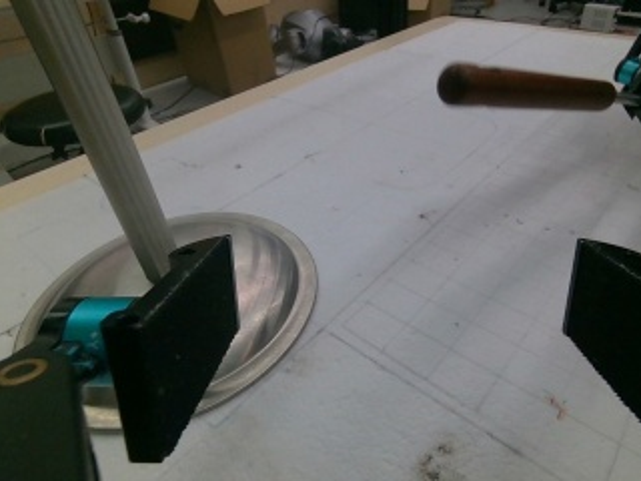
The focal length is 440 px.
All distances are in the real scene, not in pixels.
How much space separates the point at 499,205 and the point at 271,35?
8.272ft

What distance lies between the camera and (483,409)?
6.64 inches

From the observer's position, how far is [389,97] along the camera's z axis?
437mm

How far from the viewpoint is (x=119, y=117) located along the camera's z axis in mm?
177

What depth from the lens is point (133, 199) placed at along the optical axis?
0.194 meters

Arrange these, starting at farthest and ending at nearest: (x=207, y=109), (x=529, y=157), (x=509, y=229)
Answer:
(x=207, y=109), (x=529, y=157), (x=509, y=229)

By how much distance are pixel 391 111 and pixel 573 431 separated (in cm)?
31.8

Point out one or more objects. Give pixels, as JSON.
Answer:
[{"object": "handle", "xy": [523, 87]}]

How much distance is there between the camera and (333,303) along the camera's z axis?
224 millimetres

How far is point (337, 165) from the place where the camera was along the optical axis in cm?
33.6

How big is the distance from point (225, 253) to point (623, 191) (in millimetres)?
283

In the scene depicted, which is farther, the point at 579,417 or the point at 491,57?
the point at 491,57

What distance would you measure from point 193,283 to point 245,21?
234.3cm

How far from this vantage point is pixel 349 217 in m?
0.281

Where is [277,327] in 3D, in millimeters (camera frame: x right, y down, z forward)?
(-20, 42, 211)

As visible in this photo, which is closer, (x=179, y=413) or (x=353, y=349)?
(x=179, y=413)

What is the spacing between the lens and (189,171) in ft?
1.153

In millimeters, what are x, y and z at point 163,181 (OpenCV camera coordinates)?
(-119, -45, 344)
